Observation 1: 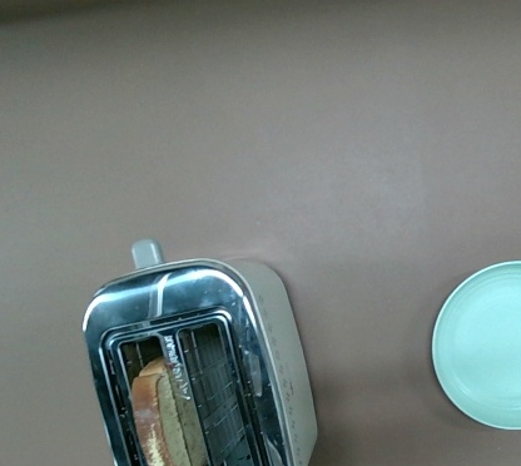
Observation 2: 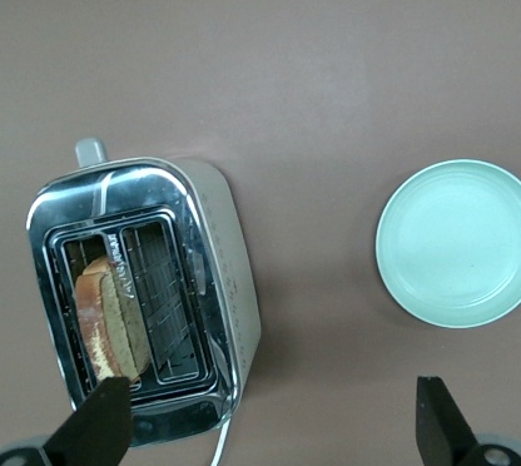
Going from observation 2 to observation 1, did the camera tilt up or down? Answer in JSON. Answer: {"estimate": "up"}
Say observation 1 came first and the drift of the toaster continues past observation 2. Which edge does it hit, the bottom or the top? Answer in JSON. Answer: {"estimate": "the top"}
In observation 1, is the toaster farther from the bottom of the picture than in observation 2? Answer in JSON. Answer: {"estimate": "no"}
